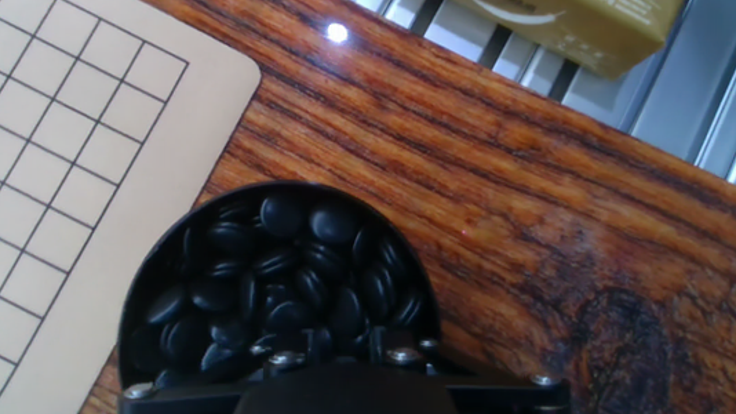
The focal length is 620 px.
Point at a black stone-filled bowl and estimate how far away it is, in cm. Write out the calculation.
Position in the image: (283, 261)
Opposite edges: (128, 294), (417, 257)
Apparent size = sqrt((417 - 128)^2 + (294 - 257)^2) = 291 px
Actual size ≈ 11.7 cm
Distance = focal length * actual size / apparent size = 620 * 11.7 / 291 = 24.9 cm
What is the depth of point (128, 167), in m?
0.30
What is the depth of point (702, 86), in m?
0.33
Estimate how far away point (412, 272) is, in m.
0.26
